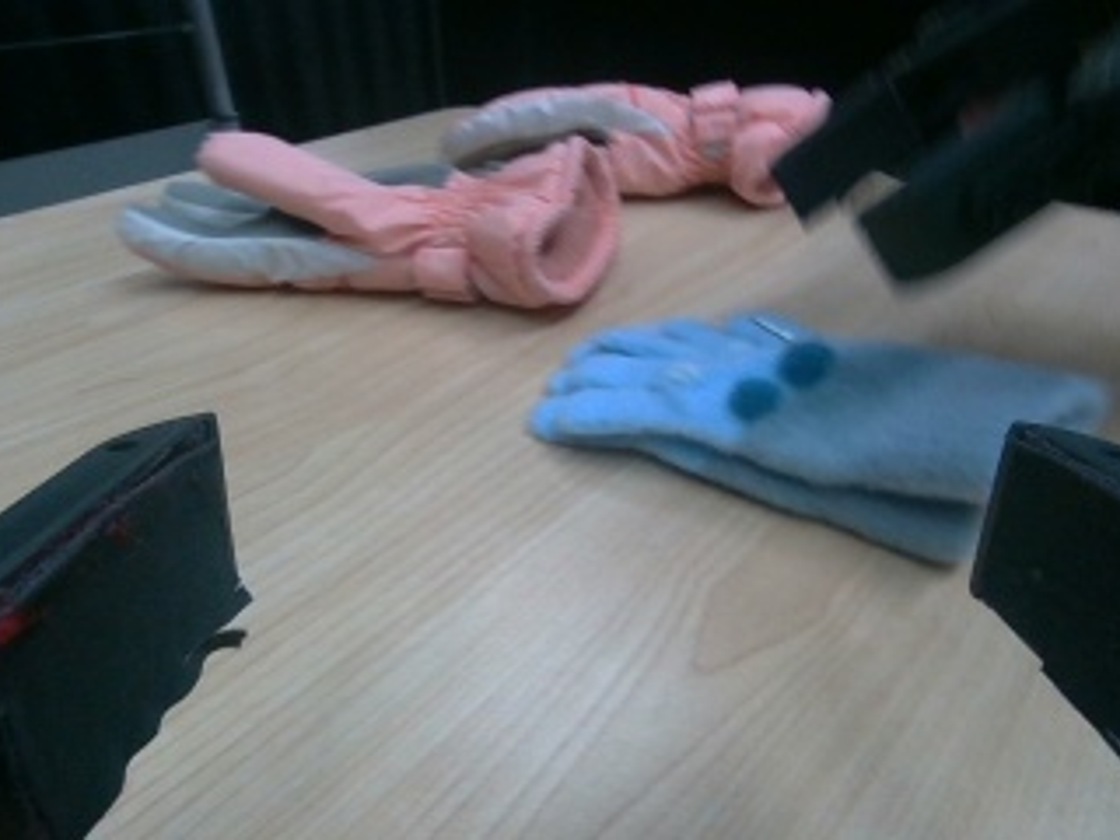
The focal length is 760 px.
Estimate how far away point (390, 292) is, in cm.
32.7
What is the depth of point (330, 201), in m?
0.298
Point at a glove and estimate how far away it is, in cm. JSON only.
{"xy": [705, 138], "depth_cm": 39.1}
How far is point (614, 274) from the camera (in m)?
0.333
